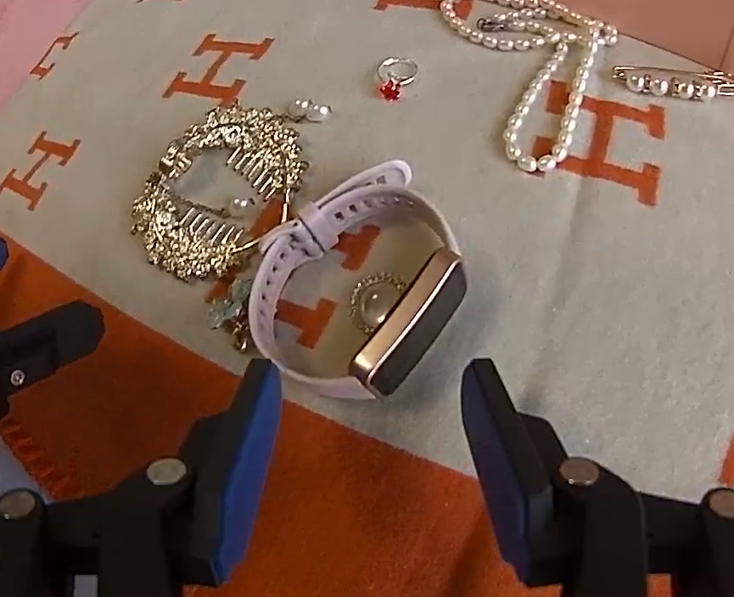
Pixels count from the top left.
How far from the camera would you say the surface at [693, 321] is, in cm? 13.2
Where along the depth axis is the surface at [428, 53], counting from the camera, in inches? 7.6
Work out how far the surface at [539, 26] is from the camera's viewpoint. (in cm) 18.1
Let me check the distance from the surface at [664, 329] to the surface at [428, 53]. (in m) 0.139
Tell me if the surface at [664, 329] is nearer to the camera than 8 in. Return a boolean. true
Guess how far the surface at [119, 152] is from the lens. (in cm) 21.8
